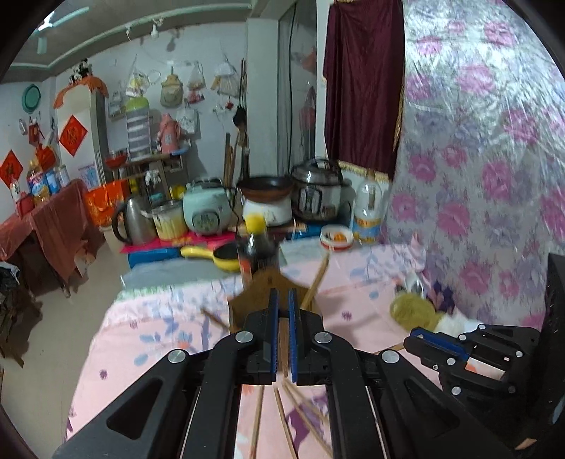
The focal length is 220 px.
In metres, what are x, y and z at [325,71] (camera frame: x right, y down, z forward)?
(0.219, -0.887, 0.874)

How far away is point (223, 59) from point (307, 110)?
1.08m

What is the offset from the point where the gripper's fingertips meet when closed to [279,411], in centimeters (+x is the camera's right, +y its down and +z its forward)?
(-0.6, 25.2, 15.1)

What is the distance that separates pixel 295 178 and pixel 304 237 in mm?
281

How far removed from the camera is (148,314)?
1.575ft

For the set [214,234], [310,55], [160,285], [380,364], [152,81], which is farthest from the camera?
[310,55]

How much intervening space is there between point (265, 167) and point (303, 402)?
7.321 feet

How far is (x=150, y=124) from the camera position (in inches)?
61.43

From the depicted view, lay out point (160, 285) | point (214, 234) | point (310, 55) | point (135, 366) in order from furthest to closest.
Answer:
point (310, 55), point (214, 234), point (160, 285), point (135, 366)

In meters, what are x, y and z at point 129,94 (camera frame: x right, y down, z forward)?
(-1.616, -1.527, 1.444)

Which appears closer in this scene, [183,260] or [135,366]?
[135,366]

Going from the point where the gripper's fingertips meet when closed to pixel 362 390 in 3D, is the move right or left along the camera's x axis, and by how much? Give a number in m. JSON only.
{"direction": "right", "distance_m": 0.023}

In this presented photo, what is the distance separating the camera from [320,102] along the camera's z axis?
1113 millimetres

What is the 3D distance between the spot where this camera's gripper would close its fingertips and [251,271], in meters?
0.24

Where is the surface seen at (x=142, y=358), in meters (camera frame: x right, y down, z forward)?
(-0.314, 0.261, 0.354)

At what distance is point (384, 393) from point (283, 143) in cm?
235.7

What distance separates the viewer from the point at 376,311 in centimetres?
49.0

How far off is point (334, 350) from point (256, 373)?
2.8 centimetres

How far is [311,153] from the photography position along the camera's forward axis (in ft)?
7.45

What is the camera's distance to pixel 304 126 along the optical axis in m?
2.11

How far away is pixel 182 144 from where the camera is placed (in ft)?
6.00

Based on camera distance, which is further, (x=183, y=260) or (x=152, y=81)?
(x=152, y=81)

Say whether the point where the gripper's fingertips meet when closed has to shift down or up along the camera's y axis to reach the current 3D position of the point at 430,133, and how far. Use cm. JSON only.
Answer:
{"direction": "up", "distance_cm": 35.7}

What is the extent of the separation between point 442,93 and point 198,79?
2233 mm

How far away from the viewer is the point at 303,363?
6.7cm

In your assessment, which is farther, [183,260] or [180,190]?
[180,190]

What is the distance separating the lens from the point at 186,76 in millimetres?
1601
